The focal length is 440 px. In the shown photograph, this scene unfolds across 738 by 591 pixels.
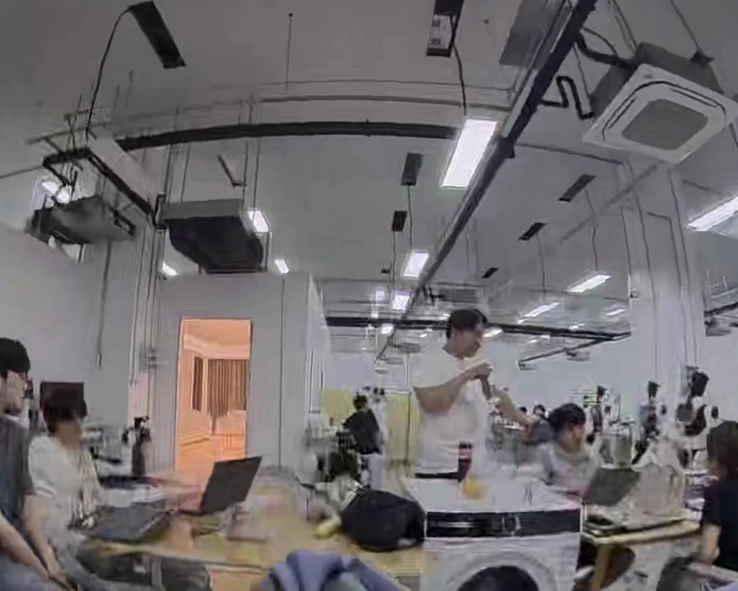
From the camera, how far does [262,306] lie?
20.817 ft

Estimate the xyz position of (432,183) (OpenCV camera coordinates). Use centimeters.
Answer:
(115.9, -203.8, 779.4)

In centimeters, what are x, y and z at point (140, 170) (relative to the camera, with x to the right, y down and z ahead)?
(-222.9, -136.1, 395.7)

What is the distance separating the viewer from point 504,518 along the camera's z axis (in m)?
1.269

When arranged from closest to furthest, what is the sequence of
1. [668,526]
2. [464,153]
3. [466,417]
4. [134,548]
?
1. [134,548]
2. [668,526]
3. [466,417]
4. [464,153]

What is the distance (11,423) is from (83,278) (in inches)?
199.25

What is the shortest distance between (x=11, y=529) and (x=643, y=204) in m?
8.159

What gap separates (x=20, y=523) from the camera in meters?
1.015

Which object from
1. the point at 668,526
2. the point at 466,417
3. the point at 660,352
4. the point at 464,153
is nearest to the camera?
the point at 668,526

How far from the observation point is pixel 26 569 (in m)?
0.873

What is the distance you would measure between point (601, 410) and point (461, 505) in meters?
5.693

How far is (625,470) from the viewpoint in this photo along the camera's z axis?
1.615 metres

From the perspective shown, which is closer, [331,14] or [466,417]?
[466,417]

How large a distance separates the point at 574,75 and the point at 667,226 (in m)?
3.847

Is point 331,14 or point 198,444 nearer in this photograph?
point 331,14

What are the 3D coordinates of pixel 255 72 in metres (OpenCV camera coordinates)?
(-1.299, -2.883, 5.049)

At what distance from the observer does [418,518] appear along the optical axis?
124.8 centimetres

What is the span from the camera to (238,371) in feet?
20.581

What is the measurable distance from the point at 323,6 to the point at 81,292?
15.771ft

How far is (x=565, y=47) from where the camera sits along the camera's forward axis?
2748 mm

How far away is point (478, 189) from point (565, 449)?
3450 mm

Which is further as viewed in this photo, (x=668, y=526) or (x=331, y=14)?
(x=331, y=14)

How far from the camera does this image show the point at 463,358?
2278 mm
